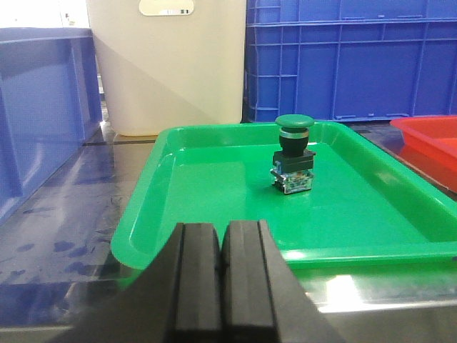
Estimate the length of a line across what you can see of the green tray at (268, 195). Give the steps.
True size ≈ 25.8 cm
Edges: (130, 198), (440, 192)
Apparent size = sqrt((440 - 130)^2 + (198 - 192)^2) = 310 px
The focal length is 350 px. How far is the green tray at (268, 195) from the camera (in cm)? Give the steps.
Distance = focal length * true size / apparent size = 350 * 25.8 / 310 = 29.1 cm
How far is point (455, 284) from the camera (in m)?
0.21
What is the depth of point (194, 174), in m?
0.42
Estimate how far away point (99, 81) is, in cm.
58.7
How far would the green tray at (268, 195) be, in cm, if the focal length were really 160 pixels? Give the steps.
Distance = focal length * true size / apparent size = 160 * 25.8 / 310 = 13.3 cm
